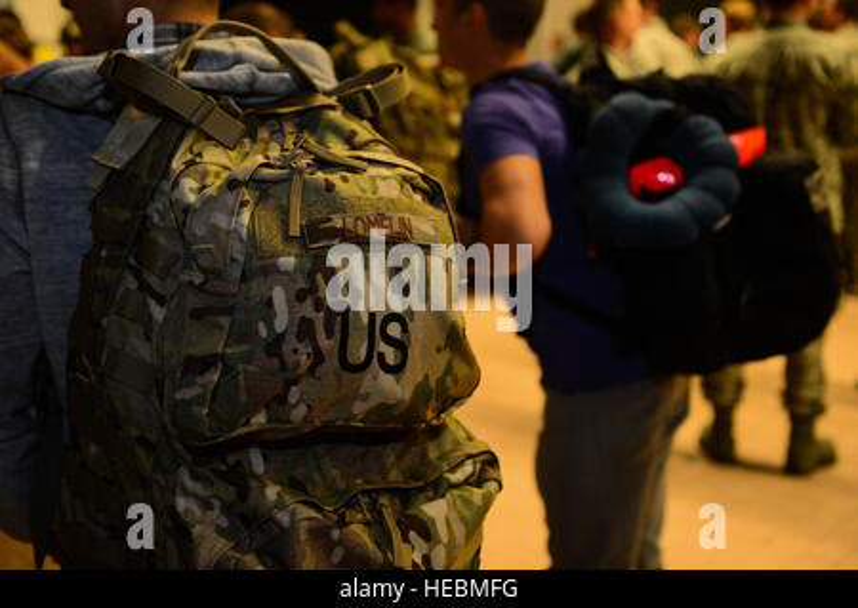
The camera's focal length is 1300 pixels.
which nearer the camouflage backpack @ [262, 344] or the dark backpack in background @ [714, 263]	camouflage backpack
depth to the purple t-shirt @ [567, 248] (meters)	1.8
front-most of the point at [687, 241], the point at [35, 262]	point at [35, 262]
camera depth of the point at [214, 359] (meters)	1.2
